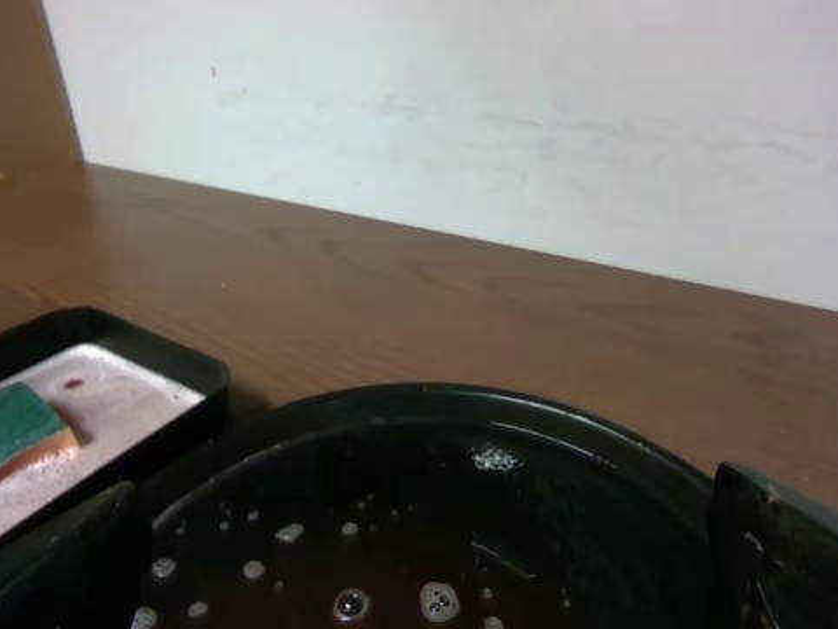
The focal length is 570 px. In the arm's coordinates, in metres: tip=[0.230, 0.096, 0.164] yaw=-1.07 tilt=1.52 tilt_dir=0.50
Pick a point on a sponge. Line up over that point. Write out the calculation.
Sponge: pixel (7, 430)
Spot straight below the gripper: below the image
Offset right in the image ≈ -0.239 m
Offset up in the image ≈ 0.191 m
Image right, in the arm's axes = (cos(yaw), sin(yaw)) = (cos(-1.07), sin(-1.07)) = (0.480, -0.877)
Image up, in the arm's axes = (-sin(yaw), cos(yaw)) = (0.877, 0.480)
Move = offset right × image right + offset up × image up = -0.239 × (0.480, -0.877) + 0.191 × (0.877, 0.480) = (0.053, 0.301) m
New position = tip + move = (0.230, 0.096) + (0.053, 0.301) = (0.283, 0.397) m
Length of the move = √(0.053² + 0.301²) = 0.306 m
Lined up to begin with (within 0.02 m)? 0.306 ≥ 0.02, so no
